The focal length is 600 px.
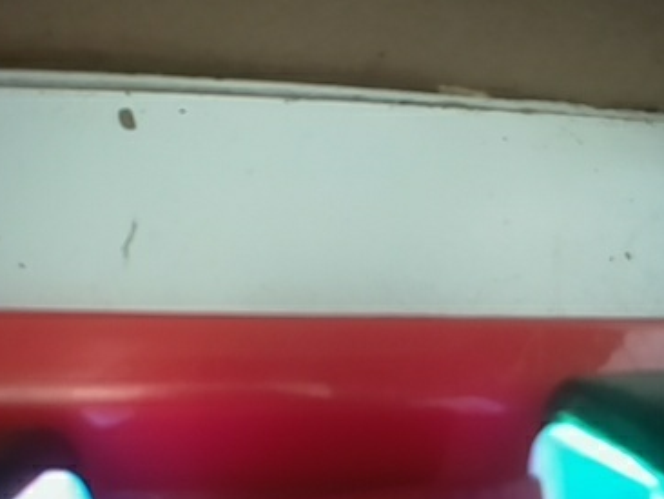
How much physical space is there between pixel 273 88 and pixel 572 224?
2.11 inches

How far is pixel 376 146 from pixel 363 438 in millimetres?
50

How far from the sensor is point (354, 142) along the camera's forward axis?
96 millimetres

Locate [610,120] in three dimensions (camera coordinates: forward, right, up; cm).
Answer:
(10.7, 5.0, 2.3)

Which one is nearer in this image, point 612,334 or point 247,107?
point 612,334

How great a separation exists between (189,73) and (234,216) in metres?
0.024

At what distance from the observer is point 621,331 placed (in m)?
0.065

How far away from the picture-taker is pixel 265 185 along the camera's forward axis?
0.297 feet

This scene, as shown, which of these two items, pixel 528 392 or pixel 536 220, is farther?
pixel 536 220

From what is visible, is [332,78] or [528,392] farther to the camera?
[332,78]

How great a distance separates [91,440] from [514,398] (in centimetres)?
4.3

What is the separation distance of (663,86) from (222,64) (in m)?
0.075

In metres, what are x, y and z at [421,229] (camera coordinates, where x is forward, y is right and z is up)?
(0.093, 0.014, 0.003)

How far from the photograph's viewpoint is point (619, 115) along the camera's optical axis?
0.108 meters

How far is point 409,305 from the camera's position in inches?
3.50

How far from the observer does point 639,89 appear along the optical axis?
10.3cm

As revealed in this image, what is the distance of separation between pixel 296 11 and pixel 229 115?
19 millimetres

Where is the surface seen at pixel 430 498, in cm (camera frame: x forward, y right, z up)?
(6.9, 1.1, -2.9)

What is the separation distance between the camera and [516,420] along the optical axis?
0.063m

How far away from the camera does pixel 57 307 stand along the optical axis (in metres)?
0.079

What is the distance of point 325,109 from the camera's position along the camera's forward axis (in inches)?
3.80
